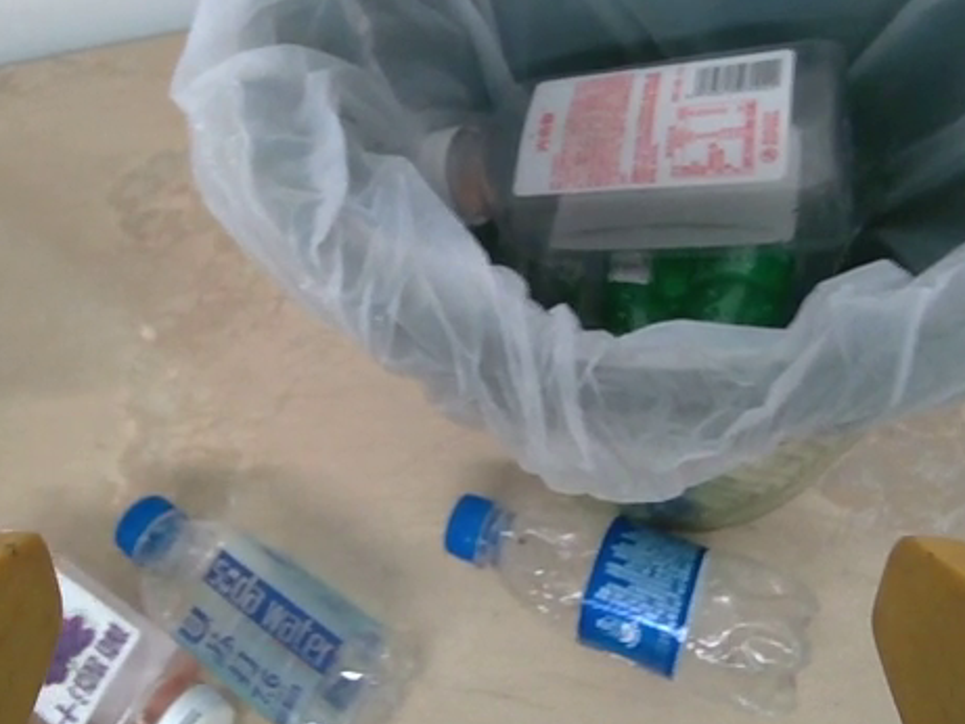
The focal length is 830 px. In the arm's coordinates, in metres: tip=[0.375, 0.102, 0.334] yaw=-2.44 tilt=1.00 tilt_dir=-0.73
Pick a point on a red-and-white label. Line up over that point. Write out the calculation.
Red-and-white label: pixel (675, 147)
Going straight down, the gripper lands at: (614, 700)
Error right in the picture ≈ 0.042 m
Error up in the picture ≈ 0.156 m
Picture right, in the arm's axes = (cos(yaw), sin(yaw)) = (cos(-2.44), sin(-2.44)) = (-0.764, -0.645)
Picture up, in the arm's axes = (-sin(yaw), cos(yaw)) = (0.645, -0.764)
Move = error right · picture right + error up · picture up = 0.042 · (-0.764, -0.645) + 0.156 · (0.645, -0.764) = (0.069, -0.146) m
Target = tip + move = (0.375, 0.102) + (0.069, -0.146) = (0.444, -0.044) m
Length of the move = √(0.069² + (-0.146)²) = 0.161 m
Already lined up (within 0.02 m)? 0.161 ≥ 0.02, so no
